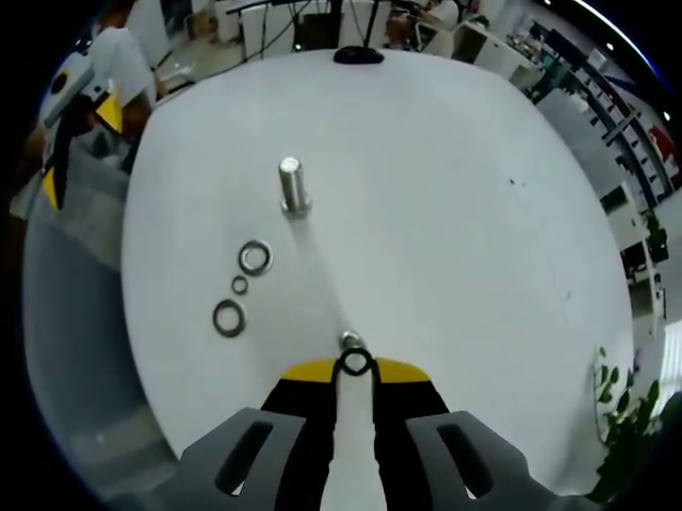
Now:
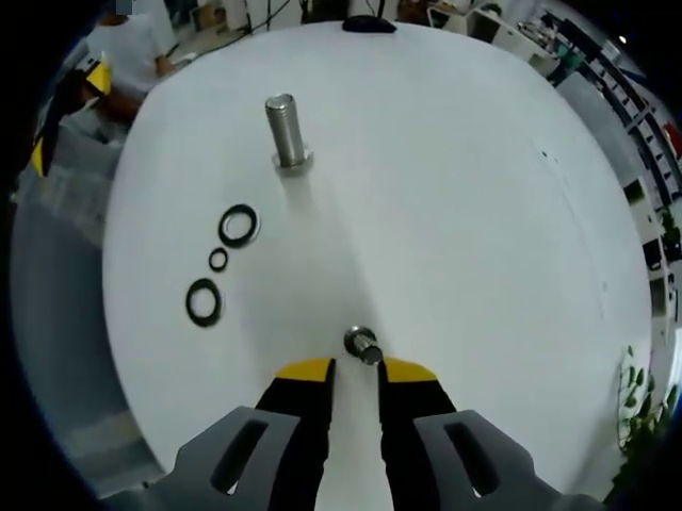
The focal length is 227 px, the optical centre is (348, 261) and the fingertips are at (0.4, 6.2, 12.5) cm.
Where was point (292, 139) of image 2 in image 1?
[297, 191]
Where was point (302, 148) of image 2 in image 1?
[304, 196]
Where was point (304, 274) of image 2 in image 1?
[308, 295]
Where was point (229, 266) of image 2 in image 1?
[249, 290]
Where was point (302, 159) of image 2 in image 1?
[304, 205]
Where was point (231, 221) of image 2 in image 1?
[249, 255]
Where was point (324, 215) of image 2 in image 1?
[322, 250]
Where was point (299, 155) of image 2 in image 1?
[302, 203]
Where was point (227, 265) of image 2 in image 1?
[247, 289]
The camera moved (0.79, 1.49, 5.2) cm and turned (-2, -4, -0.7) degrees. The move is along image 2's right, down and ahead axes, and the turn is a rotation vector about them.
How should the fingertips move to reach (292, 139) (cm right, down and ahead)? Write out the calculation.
Match in image 1: (297, 191)
Lens distortion: too large to triangulate
Estimated depth ≈ 13.2 cm
Right of the camera ≈ -3.7 cm
Down from the camera ≈ -8.0 cm
From the fingertips = (right, down, depth) − fingertips = (-3.7, -8.0, 13.2) − (0.4, 6.2, 12.5) = (-4.1, -14.2, 0.7) cm
Between the fingers? no
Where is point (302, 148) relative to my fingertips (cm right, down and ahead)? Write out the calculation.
Match in image 1: (304, 196)
Lens distortion: too large to triangulate
Estimated depth ≈ 14.7 cm
Right of the camera ≈ -3.4 cm
Down from the camera ≈ -8.1 cm
From the fingertips = (right, down, depth) − fingertips = (-3.4, -8.1, 14.7) − (0.4, 6.2, 12.5) = (-3.8, -14.3, 2.2) cm
Between the fingers? no
